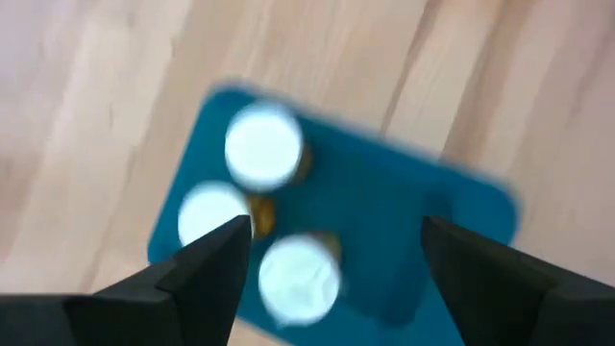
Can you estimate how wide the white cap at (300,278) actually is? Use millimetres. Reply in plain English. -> The estimated width of the white cap at (300,278) is 44 millimetres.
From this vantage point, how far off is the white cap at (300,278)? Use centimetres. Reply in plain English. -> The range from the camera to the white cap at (300,278) is 16.5 centimetres.
